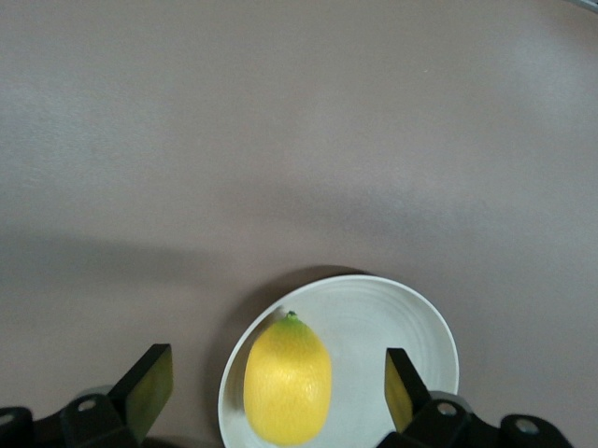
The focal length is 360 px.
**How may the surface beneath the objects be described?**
It is a plain, smooth, greyish surface with soft shadows across it.

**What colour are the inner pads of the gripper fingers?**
The inner pads of the gripper fingers are a dark, olive-like yellow.

**Let me know the depth of the point at 187,47. Report lengths in millimeters.**
244

**Say whether the point at 427,160 is located less than 200 millimeters from the camera that shot this. Yes or no?**
no

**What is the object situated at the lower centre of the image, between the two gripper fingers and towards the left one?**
The object is a lemon.

**how far away is the point at 187,277 from the camera in this shot
Report lengths in millimeters.**
268

**Is the plate at 392,317 or the lemon at 288,380 the nearer one?**
lemon

